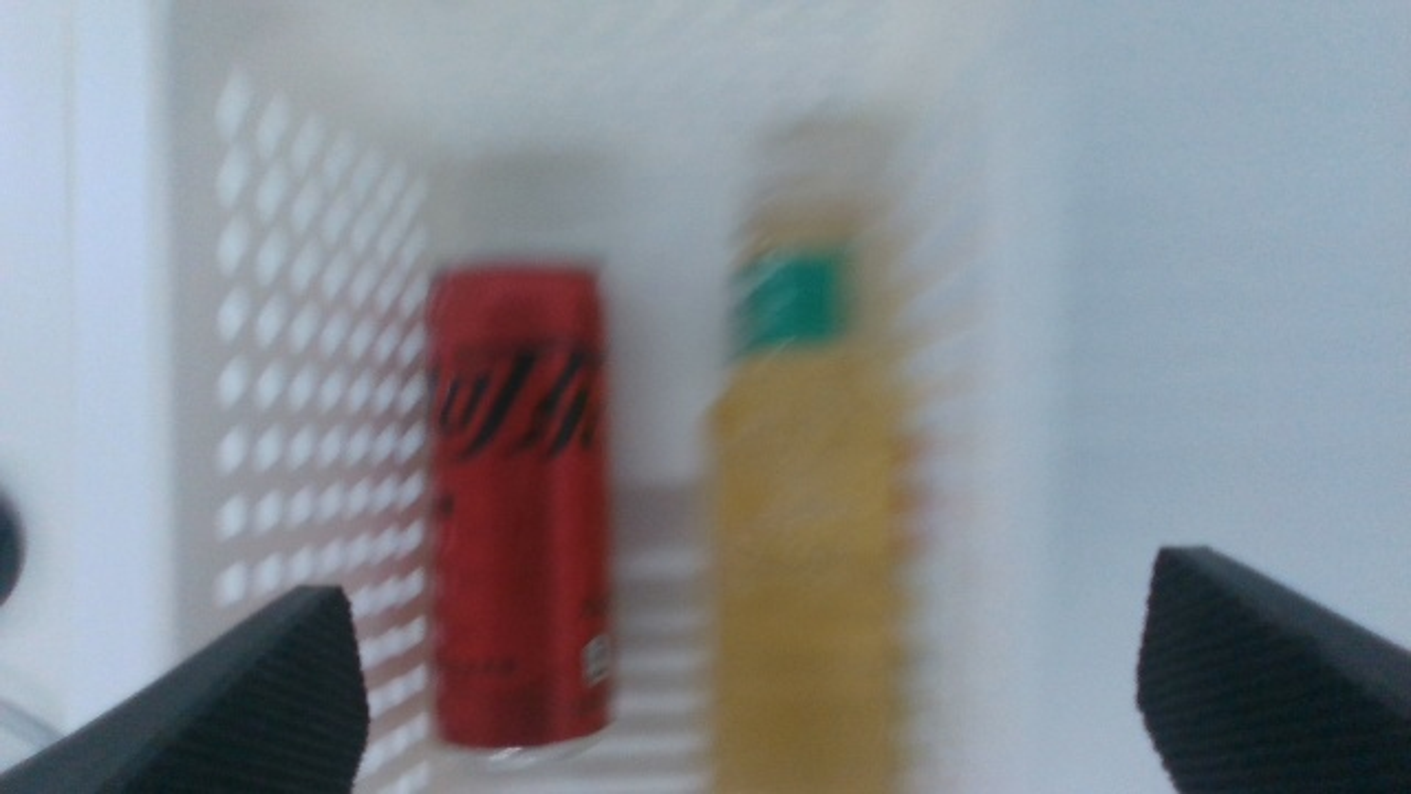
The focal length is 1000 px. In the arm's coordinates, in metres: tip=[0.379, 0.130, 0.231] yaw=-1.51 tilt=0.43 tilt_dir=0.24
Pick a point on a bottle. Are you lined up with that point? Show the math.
Bottle: at (805, 417)
Where the gripper would land: (776, 525)
Error right in the image ~ 0.010 m
Error up in the image ~ 0.028 m
Image right, in the arm's axes = (cos(yaw), sin(yaw)) = (cos(-1.51), sin(-1.51)) = (0.061, -0.998)
Image up, in the arm's axes = (-sin(yaw), cos(yaw)) = (0.998, 0.061)
Move = error right * image right + error up * image up = 0.010 * (0.061, -0.998) + 0.028 * (0.998, 0.061) = (0.029, -0.008) m
Goal = tip + move = (0.379, 0.130) + (0.029, -0.008) = (0.408, 0.122) m
Length of the move = sqrt(0.029**2 + (-0.008)**2) = 0.030 m
Lined up (within 0.02 m)? 0.030 >= 0.02, so no
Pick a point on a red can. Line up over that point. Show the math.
Red can: at (516, 309)
Where the gripper would land: (776, 525)
Error right in the image ~ -0.069 m
Error up in the image ~ 0.062 m
Image right, in the arm's axes = (cos(yaw), sin(yaw)) = (cos(-1.51), sin(-1.51)) = (0.061, -0.998)
Image up, in the arm's axes = (-sin(yaw), cos(yaw)) = (0.998, 0.061)
Move = error right * image right + error up * image up = -0.069 * (0.061, -0.998) + 0.062 * (0.998, 0.061) = (0.058, 0.073) m
Goal = tip + move = (0.379, 0.130) + (0.058, 0.073) = (0.437, 0.203) m
Length of the move = sqrt(0.058**2 + 0.073**2) = 0.093 m
Lined up already (within 0.02 m)? 0.093 >= 0.02, so no
